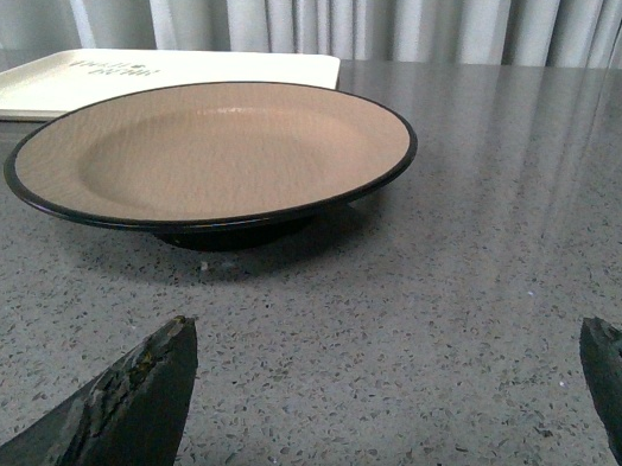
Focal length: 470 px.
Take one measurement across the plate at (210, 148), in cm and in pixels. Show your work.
Real span ≈ 19.6 cm
Edges: (5, 177), (414, 157)
Apparent span = √((414 − 5)² + (177 − 157)²) = 409 px
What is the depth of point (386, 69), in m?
0.66
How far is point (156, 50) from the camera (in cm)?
70.4
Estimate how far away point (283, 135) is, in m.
0.34
